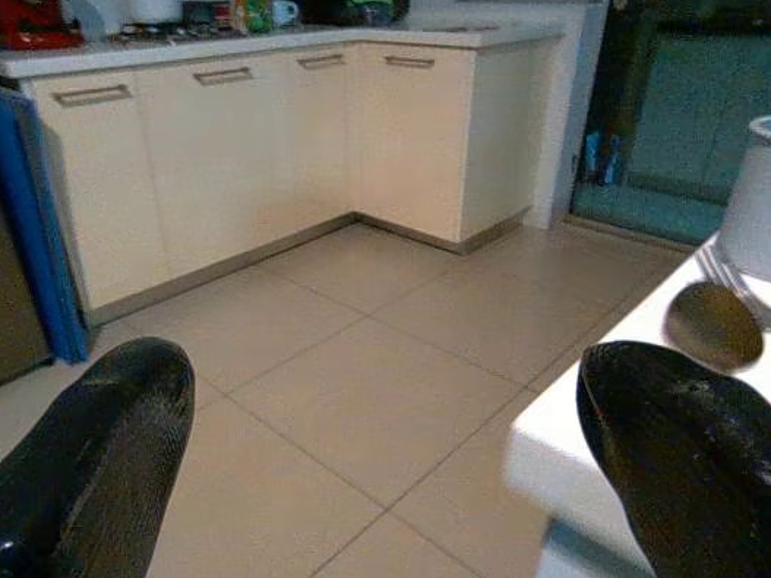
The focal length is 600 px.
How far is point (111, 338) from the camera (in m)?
1.632
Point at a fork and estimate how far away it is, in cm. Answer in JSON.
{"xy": [713, 262], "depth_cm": 35.1}
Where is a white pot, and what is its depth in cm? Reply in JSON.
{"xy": [765, 230], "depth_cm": 32.8}
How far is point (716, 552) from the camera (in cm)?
7.0
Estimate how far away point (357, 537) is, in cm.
105.6
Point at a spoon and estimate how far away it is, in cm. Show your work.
Position in the image: (710, 322)
Edge pixels: (679, 293), (749, 364)
Apparent size = sqrt((749 - 679)^2 + (364 - 293)^2) = 100 px
Actual size ≈ 4.8 cm
Depth = focal length * actual size / apparent size = 600 * 4.8 / 100 = 28.8 cm
